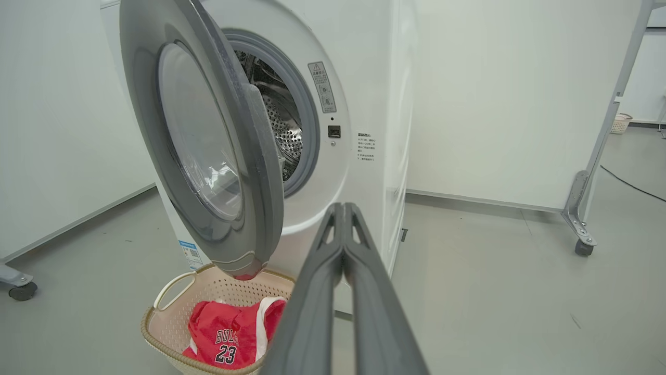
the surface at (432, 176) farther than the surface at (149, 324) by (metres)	0.509
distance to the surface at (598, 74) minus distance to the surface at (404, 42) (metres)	0.243
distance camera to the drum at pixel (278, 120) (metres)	0.473
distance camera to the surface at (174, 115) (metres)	0.512
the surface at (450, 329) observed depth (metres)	0.539
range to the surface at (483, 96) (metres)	0.789
